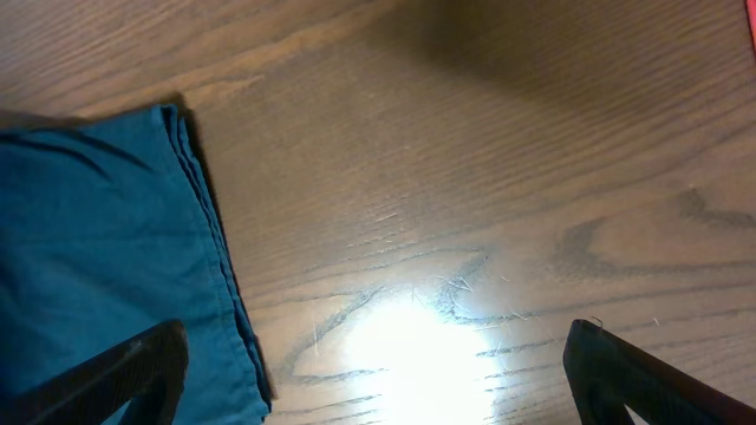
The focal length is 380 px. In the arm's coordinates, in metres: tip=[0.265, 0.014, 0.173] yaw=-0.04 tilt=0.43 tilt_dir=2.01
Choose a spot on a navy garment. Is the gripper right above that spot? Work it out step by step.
Navy garment: at (116, 263)
Spot straight below the gripper: (428, 246)
Error right in the image ≈ -0.269 m
Error up in the image ≈ -0.025 m
Image right, in the arm's axes = (cos(yaw), sin(yaw)) = (cos(-0.04), sin(-0.04)) = (0.999, -0.040)
Image up, in the arm's axes = (-sin(yaw), cos(yaw)) = (0.040, 0.999)
Move = error right · image right + error up · image up = -0.269 · (0.999, -0.040) + (-0.025) · (0.040, 0.999) = (-0.270, -0.014) m
New position = tip + move = (0.265, 0.014) + (-0.270, -0.014) = (-0.005, 0.000) m
Length of the move = √((-0.270)² + (-0.014)²) = 0.270 m
Lined up (within 0.02 m)? 0.270 ≥ 0.02, so no
